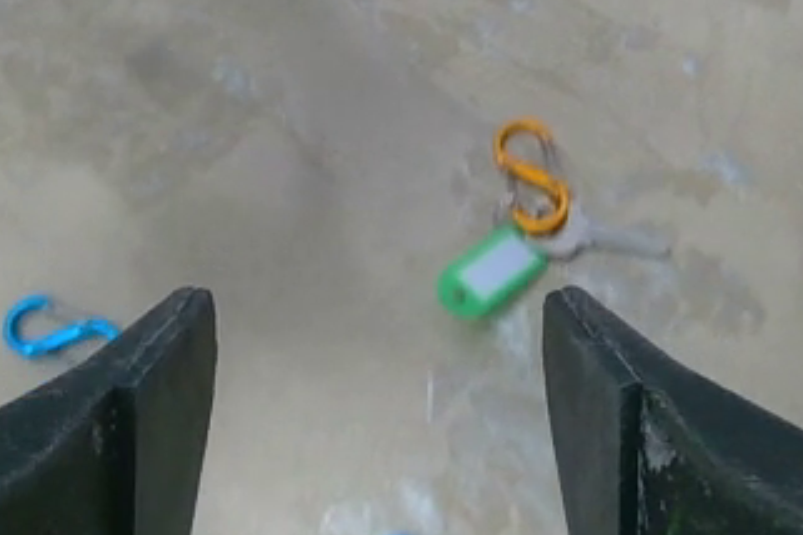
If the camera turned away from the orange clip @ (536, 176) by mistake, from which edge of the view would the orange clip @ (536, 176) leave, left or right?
right
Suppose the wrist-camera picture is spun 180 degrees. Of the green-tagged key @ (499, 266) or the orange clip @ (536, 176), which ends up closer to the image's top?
the green-tagged key
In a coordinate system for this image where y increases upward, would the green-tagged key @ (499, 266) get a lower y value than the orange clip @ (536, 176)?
yes
